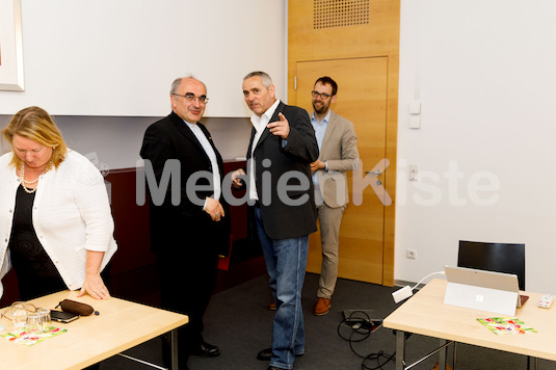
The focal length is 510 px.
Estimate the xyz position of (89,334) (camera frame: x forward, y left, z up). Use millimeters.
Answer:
(1780, 653, -518)

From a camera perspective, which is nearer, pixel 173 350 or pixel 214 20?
pixel 173 350

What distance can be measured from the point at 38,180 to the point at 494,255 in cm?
215

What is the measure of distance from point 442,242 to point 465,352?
135cm

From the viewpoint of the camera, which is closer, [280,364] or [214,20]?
[280,364]

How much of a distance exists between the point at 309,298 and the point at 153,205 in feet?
6.53

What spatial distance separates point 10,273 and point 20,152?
1.31 metres

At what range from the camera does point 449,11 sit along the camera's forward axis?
14.1 feet

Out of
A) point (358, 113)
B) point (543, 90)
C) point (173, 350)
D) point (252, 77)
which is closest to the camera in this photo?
point (173, 350)

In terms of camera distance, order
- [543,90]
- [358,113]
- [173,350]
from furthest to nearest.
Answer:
[358,113] > [543,90] > [173,350]

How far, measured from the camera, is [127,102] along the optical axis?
3.49 meters

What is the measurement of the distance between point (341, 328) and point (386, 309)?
1.93 ft

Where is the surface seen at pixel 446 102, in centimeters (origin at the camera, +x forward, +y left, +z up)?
(440, -145, 71)

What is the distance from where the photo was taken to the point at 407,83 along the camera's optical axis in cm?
455

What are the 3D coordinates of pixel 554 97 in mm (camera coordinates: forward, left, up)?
(3961, -2149, 683)

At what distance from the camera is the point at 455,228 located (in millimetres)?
4462

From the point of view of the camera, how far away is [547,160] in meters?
4.03

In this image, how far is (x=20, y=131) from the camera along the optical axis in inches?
78.6

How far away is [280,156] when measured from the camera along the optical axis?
2.84 metres

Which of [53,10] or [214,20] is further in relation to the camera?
[214,20]

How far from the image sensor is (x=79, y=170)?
2.10 metres

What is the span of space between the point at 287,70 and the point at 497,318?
12.1 ft

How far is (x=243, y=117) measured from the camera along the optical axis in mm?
5081
